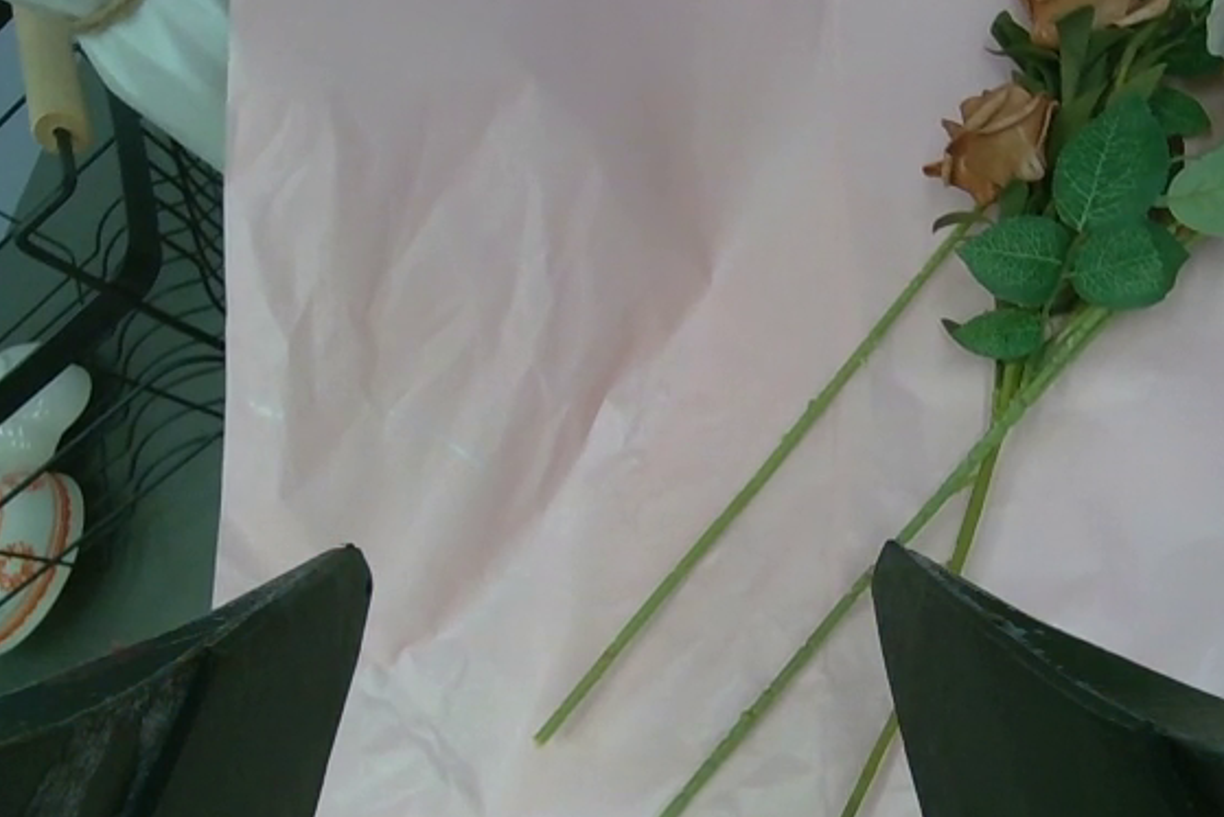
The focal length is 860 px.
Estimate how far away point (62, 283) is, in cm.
62.2
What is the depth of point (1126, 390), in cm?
32.1
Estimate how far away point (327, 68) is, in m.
0.316
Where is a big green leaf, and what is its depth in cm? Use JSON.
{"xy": [1111, 169], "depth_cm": 30.1}
